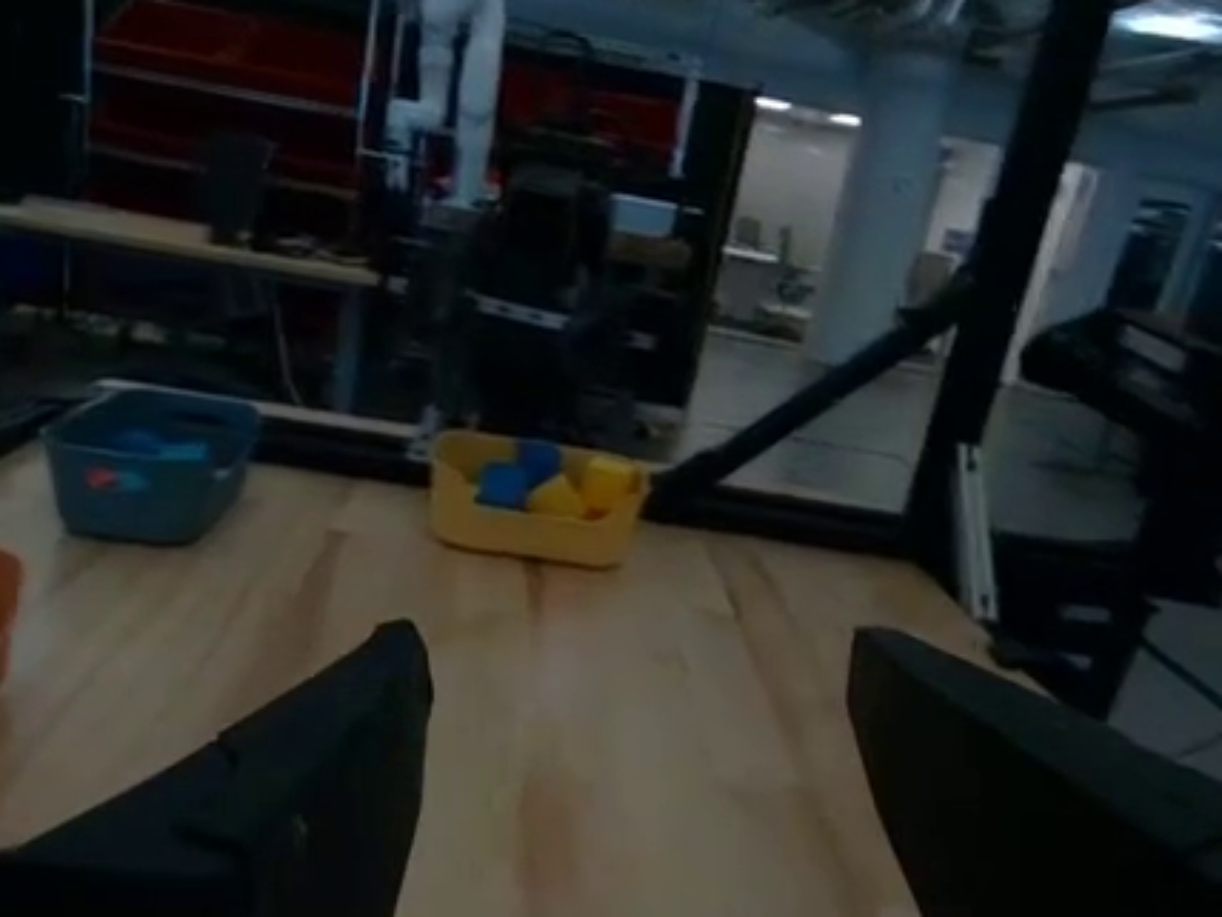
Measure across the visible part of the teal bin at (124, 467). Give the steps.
Actual size: about 11.4 cm
Edge pixels: (50, 457), (244, 475)
Size in pixels = sqrt((244 - 50)^2 + (475 - 457)^2) = 195 px
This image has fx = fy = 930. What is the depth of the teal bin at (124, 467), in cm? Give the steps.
Distance from the camera = focal length * actual size / size in pixels = 930 * 11.4 / 195 = 54.4 cm
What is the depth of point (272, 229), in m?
3.119
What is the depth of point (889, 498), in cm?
86.8
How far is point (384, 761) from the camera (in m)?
0.084
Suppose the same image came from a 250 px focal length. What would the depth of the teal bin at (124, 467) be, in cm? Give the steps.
Distance from the camera = focal length * actual size / size in pixels = 250 * 11.4 / 195 = 14.6 cm
